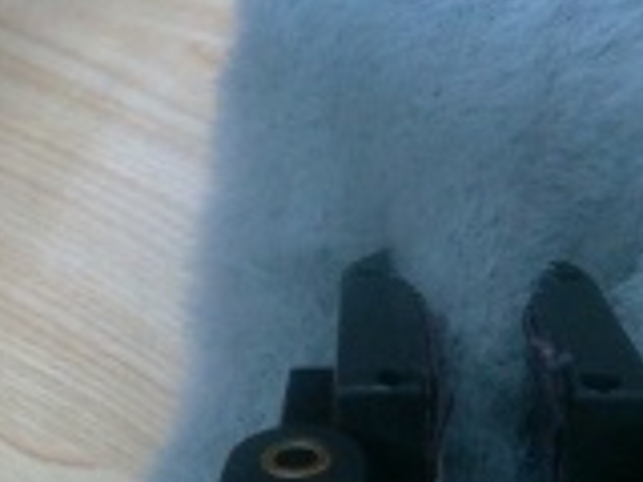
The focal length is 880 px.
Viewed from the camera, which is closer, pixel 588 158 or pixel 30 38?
pixel 588 158

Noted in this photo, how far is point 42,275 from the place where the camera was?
18.7 centimetres

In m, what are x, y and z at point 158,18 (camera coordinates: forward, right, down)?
(0.219, -0.039, -0.054)

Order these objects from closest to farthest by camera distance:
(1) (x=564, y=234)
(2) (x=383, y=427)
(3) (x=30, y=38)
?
(2) (x=383, y=427) → (1) (x=564, y=234) → (3) (x=30, y=38)

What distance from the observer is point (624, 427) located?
0.243 ft

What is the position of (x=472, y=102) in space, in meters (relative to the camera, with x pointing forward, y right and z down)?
(0.119, 0.021, -0.019)

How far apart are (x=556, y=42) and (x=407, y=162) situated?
2.6cm

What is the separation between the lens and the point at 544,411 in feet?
0.276

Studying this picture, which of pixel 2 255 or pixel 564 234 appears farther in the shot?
pixel 2 255

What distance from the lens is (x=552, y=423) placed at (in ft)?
0.264

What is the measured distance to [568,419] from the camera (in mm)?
75

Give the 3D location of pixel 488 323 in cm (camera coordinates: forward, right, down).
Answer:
(10.2, 2.0, 1.0)

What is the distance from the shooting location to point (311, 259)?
0.407ft

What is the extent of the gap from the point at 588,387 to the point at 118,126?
0.492ft

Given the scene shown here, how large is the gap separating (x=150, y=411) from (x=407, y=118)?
0.082 meters

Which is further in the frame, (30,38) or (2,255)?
(30,38)

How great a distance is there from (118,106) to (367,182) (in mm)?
103

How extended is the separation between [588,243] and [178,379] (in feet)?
0.294

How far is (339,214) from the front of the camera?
0.403 feet

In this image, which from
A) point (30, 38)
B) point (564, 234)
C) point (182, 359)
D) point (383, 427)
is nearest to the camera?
point (383, 427)

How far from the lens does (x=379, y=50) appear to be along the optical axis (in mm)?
124

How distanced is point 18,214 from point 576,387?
0.150 meters

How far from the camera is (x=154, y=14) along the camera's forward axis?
22.0cm
